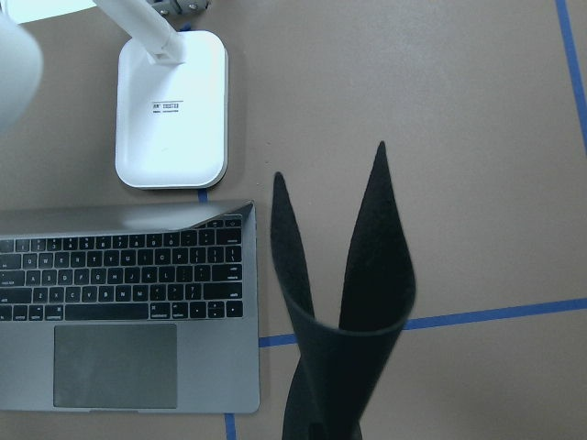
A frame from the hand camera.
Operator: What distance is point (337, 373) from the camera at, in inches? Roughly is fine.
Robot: 4 in
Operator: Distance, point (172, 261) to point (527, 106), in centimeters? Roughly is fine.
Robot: 40 cm
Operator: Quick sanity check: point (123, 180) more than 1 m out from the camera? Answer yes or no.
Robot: no
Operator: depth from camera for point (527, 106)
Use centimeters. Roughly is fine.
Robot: 43 cm
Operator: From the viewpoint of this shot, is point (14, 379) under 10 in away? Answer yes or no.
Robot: no
